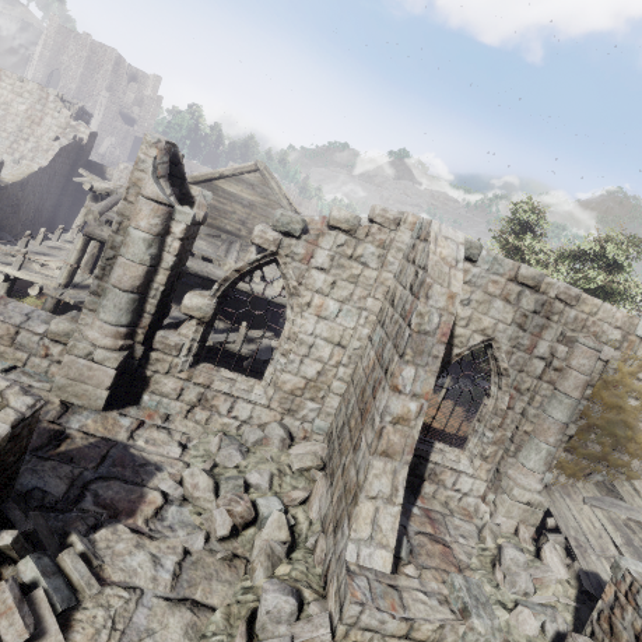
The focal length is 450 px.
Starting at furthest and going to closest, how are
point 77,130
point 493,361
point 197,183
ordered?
point 77,130, point 197,183, point 493,361

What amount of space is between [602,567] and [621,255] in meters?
12.9

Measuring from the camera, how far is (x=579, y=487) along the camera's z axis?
1120 cm

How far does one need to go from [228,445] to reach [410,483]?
4671 millimetres

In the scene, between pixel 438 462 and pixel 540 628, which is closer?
pixel 540 628

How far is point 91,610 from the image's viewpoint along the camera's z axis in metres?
5.75

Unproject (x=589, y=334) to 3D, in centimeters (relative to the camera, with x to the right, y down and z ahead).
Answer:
(635, 32, 1014)

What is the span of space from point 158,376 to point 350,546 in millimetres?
5607

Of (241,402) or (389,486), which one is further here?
(241,402)

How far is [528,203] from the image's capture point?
64.9 feet

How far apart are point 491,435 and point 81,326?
31.1 feet

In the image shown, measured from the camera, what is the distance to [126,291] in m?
9.03

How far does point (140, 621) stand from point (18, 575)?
1.46m

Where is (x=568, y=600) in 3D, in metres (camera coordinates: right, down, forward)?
(4.58, 5.11, 8.36)

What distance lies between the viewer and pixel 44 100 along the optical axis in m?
29.4

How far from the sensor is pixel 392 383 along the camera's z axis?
7.12 metres

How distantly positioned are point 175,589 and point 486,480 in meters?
7.68

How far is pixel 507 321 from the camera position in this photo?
33.4 ft

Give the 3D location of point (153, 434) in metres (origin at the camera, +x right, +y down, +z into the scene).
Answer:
(-3.28, 2.20, 9.39)

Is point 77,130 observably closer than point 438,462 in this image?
No

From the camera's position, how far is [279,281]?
16.1 m

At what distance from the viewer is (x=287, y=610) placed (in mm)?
5997

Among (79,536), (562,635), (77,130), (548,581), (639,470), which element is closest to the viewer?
(79,536)
